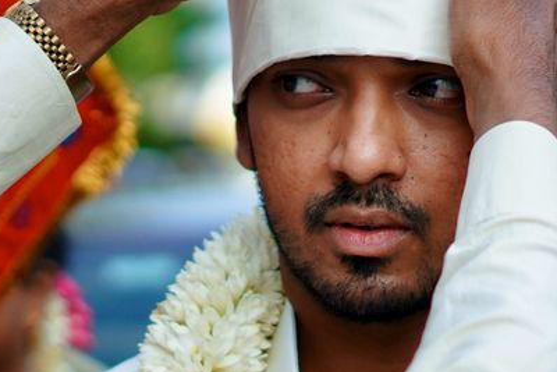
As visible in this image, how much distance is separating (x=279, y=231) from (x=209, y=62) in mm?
20396

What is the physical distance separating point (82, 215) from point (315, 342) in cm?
512

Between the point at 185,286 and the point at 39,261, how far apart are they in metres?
1.64

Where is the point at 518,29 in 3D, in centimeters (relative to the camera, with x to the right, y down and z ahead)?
(32, -21, 195)

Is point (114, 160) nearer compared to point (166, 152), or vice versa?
point (114, 160)

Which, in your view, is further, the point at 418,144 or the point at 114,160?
the point at 114,160

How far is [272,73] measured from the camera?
245 cm

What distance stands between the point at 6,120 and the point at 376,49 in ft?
1.84

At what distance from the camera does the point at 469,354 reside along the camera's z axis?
158 centimetres

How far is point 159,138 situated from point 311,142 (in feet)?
64.1

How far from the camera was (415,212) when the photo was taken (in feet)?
7.59

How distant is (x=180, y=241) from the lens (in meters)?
6.96

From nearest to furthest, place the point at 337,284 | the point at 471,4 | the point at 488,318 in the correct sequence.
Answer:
1. the point at 488,318
2. the point at 471,4
3. the point at 337,284

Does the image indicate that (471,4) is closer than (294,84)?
Yes

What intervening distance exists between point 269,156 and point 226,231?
31 cm

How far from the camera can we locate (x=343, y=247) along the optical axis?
235cm

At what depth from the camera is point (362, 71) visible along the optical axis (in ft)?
7.68

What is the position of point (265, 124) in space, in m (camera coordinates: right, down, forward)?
(-0.02, -0.10, 2.46)

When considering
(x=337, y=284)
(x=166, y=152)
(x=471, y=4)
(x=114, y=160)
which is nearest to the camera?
(x=471, y=4)

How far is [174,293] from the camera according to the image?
2.60 meters

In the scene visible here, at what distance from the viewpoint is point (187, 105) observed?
27.6m

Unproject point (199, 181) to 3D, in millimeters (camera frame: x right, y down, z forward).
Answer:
(-503, -25, 9503)

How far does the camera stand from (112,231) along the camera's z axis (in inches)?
284
